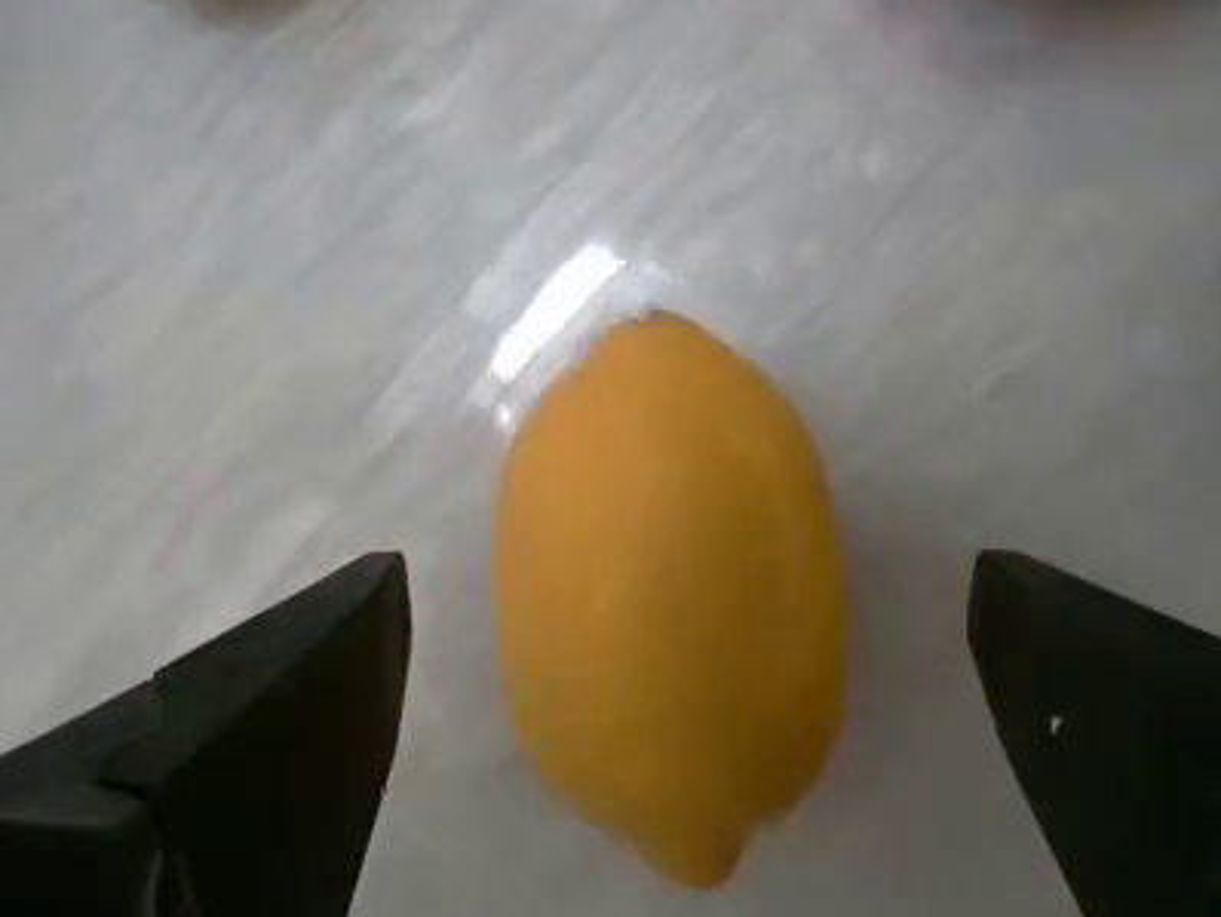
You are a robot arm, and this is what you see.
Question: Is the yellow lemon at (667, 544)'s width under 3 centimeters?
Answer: no

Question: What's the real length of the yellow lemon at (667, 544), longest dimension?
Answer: about 7.8 centimeters

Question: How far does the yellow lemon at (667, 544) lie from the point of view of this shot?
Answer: about 12.5 centimeters

